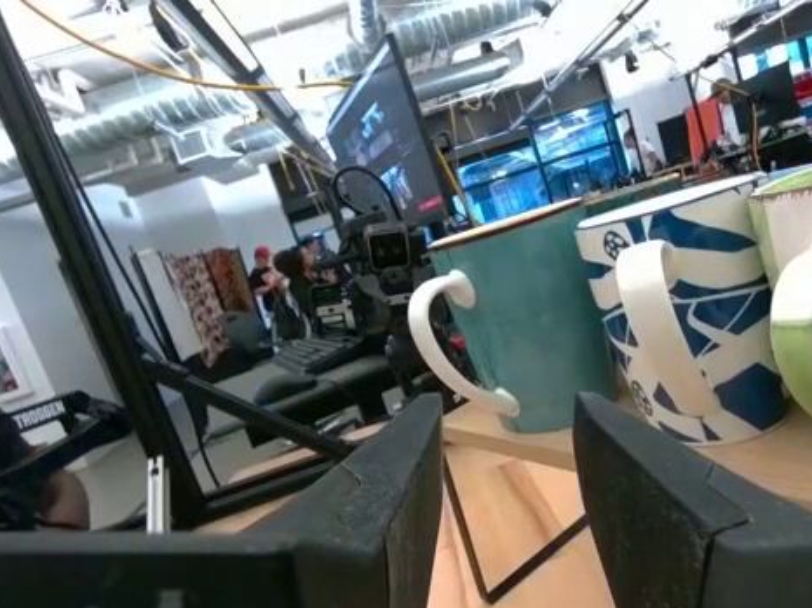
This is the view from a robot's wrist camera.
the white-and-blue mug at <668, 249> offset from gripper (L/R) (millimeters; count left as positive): -69
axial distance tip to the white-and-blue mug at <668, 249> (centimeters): 11.7
